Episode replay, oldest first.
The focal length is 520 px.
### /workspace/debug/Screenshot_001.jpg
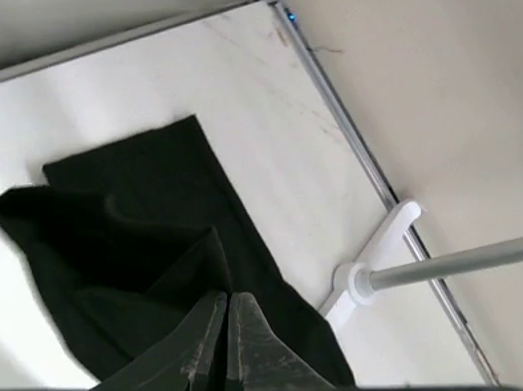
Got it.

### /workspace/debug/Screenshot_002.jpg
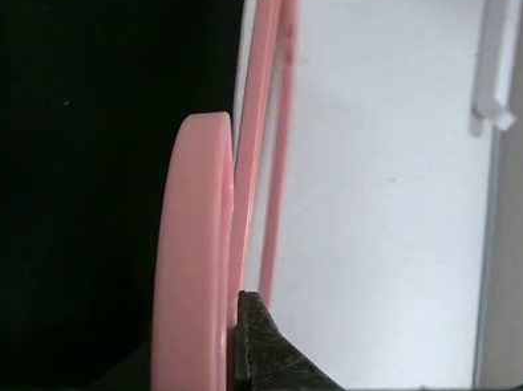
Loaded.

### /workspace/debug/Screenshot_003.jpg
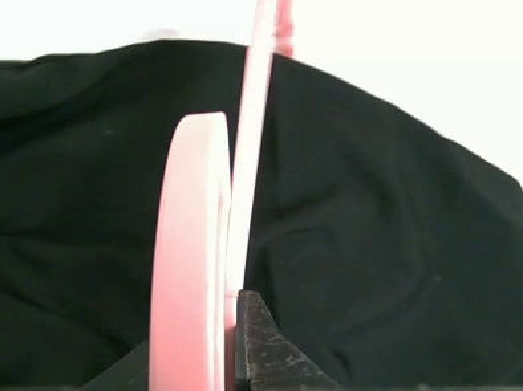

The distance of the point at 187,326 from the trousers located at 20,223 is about 17.2 centimetres.
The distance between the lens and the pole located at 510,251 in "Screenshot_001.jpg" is 50.0 centimetres.
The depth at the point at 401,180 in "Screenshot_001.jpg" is 77.7 centimetres.
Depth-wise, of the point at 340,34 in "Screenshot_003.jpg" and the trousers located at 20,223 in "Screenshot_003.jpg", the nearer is the trousers located at 20,223 in "Screenshot_003.jpg".
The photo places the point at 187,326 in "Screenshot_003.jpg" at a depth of 6.1 centimetres.
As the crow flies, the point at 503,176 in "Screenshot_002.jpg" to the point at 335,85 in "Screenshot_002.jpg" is 32.9 centimetres.
